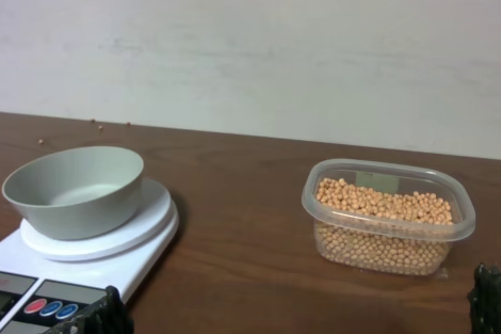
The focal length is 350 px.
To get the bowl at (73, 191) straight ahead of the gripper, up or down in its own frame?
Down.
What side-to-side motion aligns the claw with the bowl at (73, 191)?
23.5 cm to the left.
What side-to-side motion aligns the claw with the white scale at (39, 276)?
21.8 cm to the left.
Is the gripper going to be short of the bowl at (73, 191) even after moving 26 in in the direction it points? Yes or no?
No.
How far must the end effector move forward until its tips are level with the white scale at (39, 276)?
~16.7 cm.
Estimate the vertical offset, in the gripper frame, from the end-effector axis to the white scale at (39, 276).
12.1 cm down.
